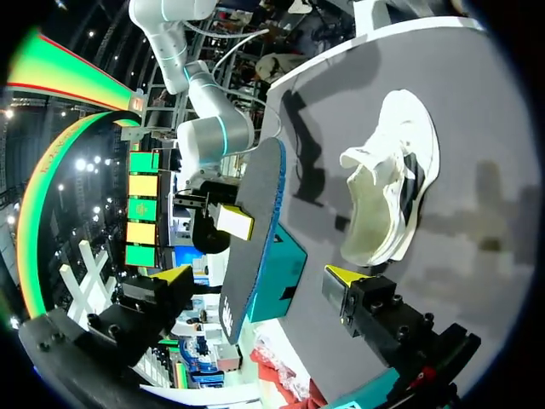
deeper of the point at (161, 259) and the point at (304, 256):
the point at (161, 259)
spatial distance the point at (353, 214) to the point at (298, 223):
32 centimeters
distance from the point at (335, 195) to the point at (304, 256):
20 centimeters
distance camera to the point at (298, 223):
56 centimeters
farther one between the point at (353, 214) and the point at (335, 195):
the point at (335, 195)
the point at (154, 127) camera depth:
177 centimeters
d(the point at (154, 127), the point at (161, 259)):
628 centimeters
